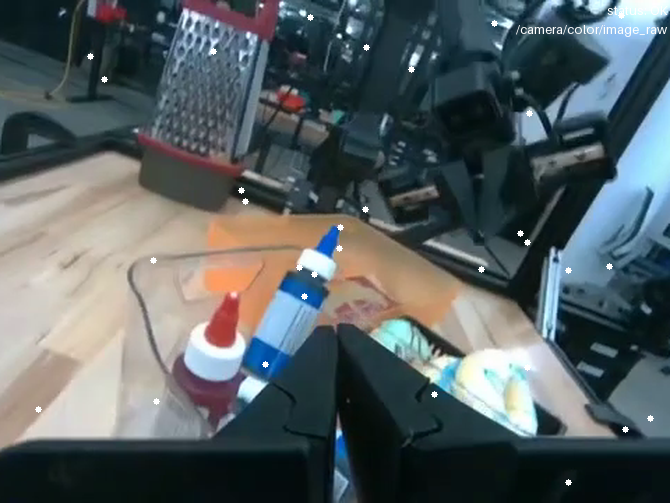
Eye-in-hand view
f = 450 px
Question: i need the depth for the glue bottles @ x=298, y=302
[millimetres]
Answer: Approximately 317 millimeters.

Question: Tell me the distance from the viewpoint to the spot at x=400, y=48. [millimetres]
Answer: Approximately 642 millimeters.

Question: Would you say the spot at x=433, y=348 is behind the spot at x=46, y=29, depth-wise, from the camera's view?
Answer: No.

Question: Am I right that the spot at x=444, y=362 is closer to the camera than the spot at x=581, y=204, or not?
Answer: Yes.

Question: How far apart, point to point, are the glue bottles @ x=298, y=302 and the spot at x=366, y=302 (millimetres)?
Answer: Approximately 232 millimeters.

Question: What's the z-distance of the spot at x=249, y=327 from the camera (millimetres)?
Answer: Approximately 410 millimeters.

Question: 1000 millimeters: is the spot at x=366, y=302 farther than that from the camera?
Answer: No.

